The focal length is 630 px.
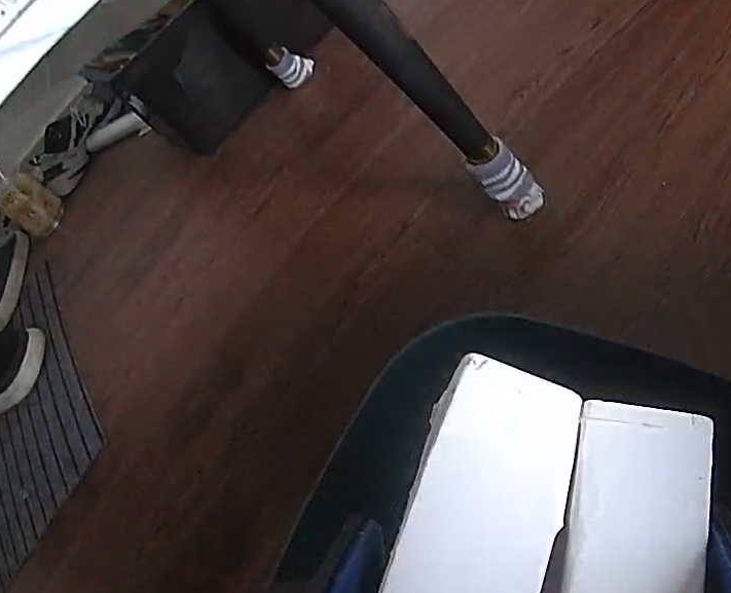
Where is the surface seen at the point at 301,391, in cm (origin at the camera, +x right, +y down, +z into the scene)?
(-6.9, 9.8, 66.8)

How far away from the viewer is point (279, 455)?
0.642 meters

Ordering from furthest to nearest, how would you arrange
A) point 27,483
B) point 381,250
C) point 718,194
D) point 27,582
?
point 27,483
point 27,582
point 381,250
point 718,194

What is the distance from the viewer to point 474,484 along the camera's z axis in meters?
0.099

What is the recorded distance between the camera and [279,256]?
0.796 metres

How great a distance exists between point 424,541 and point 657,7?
2.758ft

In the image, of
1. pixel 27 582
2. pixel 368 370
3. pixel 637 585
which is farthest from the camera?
pixel 27 582

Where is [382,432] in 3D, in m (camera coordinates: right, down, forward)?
(0.006, 0.056, 0.258)

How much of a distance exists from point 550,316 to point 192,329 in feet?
1.548

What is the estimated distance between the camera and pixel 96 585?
2.296ft

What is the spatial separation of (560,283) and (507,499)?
1.660ft

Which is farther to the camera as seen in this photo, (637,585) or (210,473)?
(210,473)

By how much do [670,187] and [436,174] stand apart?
0.896 feet

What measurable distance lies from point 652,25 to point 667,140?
220 mm

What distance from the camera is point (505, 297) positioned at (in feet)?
1.960

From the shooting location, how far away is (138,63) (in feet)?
2.868

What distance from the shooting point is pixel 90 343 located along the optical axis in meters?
0.942

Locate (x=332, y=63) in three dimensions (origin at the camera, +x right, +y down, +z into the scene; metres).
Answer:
(-0.070, -0.380, 0.995)

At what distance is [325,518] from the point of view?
250 mm

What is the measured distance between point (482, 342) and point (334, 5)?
316 mm

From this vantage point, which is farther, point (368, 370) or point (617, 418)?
point (368, 370)

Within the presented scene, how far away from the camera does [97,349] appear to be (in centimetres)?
92.3

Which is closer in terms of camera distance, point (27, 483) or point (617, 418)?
point (617, 418)
